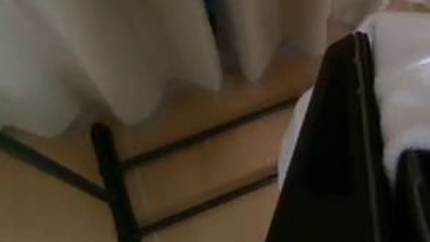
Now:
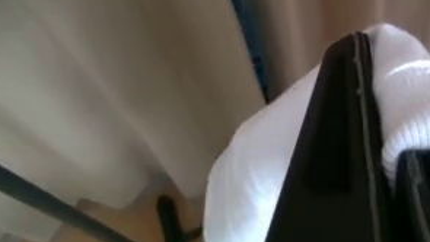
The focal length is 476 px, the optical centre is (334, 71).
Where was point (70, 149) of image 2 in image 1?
out of view
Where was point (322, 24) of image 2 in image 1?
out of view
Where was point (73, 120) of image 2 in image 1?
out of view
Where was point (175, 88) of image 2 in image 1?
[112, 9]
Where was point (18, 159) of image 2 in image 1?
out of view
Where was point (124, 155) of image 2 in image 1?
[55, 80]
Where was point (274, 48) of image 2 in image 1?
out of view
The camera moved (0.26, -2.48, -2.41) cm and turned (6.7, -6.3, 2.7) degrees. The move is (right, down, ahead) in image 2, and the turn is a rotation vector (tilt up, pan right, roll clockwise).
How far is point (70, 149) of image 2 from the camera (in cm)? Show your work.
In image 1: out of view, so can't triangulate
Depth ≈ 85.1 cm
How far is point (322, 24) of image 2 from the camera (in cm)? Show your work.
In image 1: out of view, so can't triangulate
Depth ≈ 94.0 cm
